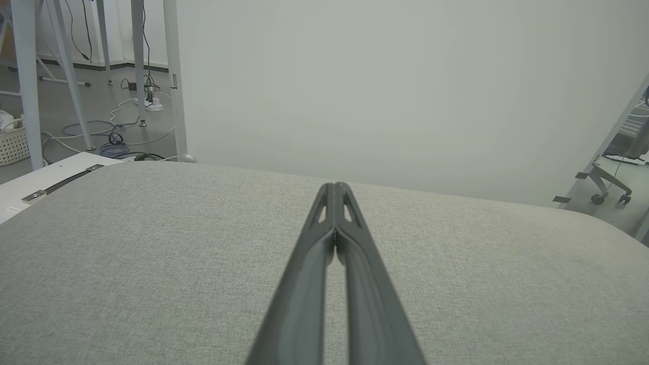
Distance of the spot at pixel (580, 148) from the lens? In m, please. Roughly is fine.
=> 0.69 metres.
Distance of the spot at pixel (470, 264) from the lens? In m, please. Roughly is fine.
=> 0.31 metres.
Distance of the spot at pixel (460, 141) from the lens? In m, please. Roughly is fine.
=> 0.68 metres.
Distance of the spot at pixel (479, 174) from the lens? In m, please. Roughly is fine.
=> 0.73 metres.
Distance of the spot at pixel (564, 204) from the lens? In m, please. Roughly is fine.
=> 0.78 metres.
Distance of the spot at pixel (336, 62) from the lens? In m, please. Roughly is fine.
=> 0.58 metres.
